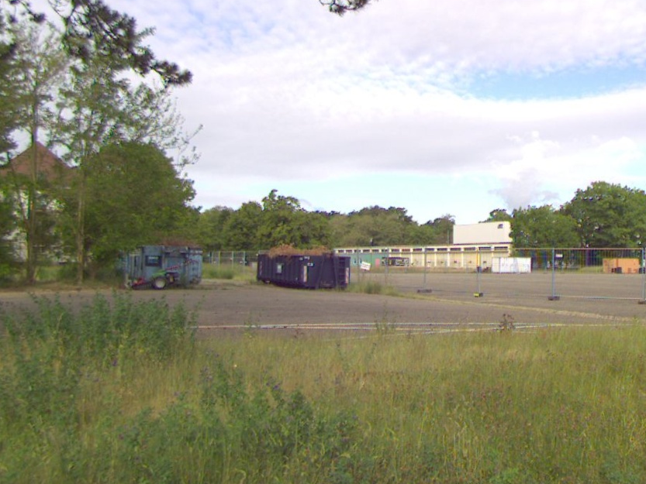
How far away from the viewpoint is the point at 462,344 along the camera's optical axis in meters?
9.28

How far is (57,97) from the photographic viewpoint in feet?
90.5

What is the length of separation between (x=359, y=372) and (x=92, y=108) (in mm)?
23916

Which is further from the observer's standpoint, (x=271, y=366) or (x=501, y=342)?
(x=501, y=342)

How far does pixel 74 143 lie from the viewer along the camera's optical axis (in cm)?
2865

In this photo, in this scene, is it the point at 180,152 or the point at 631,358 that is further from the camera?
the point at 180,152

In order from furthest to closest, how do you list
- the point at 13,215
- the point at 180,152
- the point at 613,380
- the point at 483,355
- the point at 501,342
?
the point at 180,152
the point at 13,215
the point at 501,342
the point at 483,355
the point at 613,380

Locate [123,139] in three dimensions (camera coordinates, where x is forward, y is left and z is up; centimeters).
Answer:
(2930, 729, 363)

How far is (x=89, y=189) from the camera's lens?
1081 inches

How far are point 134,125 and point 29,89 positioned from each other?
4130 millimetres

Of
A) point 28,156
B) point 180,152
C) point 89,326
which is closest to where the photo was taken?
point 89,326

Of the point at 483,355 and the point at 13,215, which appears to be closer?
the point at 483,355

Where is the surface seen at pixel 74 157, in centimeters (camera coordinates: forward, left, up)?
(3028, 938, 308)

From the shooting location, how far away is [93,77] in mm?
29583

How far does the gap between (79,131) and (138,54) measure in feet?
53.0

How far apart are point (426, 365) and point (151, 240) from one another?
26517mm

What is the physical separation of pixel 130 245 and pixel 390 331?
23.1 meters

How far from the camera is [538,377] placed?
7252 mm

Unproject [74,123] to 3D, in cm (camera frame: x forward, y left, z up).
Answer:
(3164, 978, 453)

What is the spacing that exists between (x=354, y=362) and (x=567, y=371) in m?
2.25

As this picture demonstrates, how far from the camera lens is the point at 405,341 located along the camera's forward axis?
29.5 ft

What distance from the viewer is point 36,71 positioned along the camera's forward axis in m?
30.2

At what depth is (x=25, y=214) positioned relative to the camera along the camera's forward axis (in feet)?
98.5
